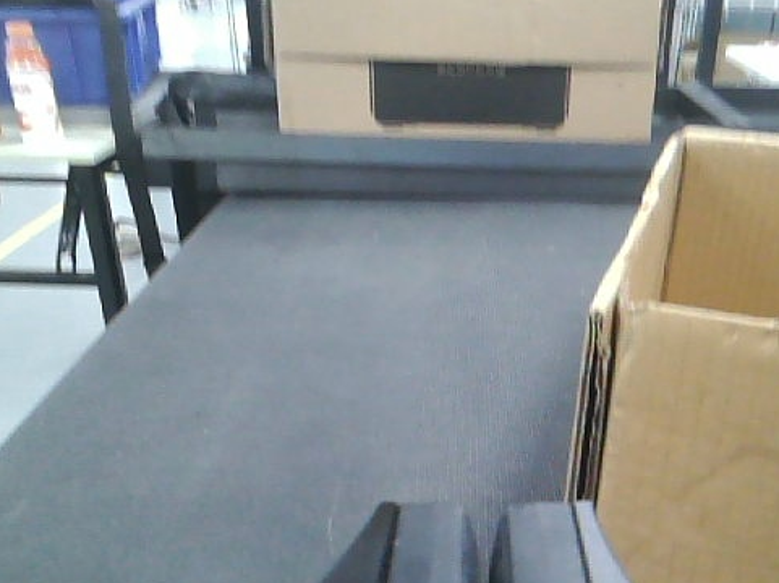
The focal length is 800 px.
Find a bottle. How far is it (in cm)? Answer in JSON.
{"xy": [29, 76], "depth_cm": 147.4}
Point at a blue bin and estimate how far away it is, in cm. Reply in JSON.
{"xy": [65, 31], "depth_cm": 155.3}
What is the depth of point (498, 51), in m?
1.040
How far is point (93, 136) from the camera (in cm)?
156.8
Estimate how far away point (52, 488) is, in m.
0.514
